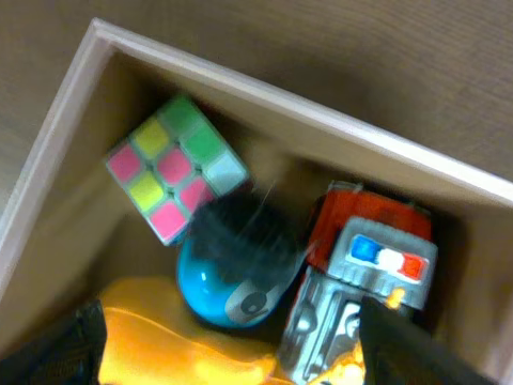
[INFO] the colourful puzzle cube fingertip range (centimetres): 11.0
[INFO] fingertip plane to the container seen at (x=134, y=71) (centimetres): 11.6
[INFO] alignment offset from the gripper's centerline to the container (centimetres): left: 4.6, then up: 5.3
